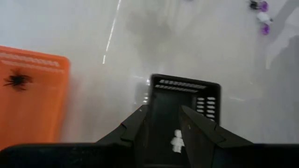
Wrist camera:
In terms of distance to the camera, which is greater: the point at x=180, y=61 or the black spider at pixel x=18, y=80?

the point at x=180, y=61

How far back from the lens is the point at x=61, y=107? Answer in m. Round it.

0.18 m

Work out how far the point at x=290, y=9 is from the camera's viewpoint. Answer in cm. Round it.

37 cm

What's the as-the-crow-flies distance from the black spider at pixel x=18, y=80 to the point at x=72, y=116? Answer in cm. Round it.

9 cm

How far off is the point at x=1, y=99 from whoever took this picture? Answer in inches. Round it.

8 in

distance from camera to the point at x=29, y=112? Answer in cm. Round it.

21 cm

